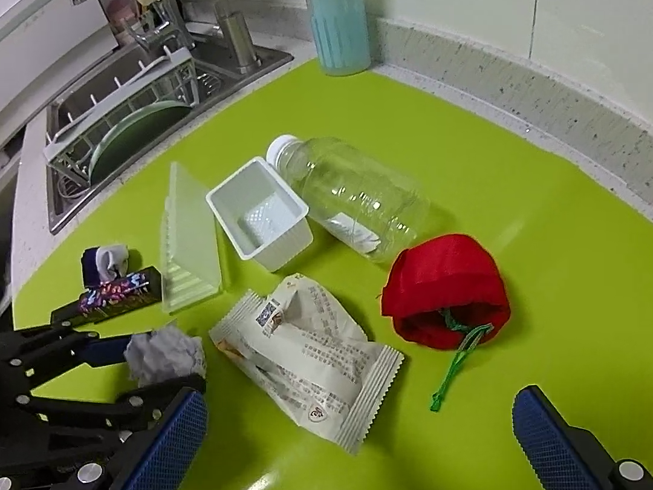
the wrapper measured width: 6.5 cm
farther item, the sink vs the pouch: the sink
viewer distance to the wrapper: 18.4 cm
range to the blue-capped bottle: 30.0 cm
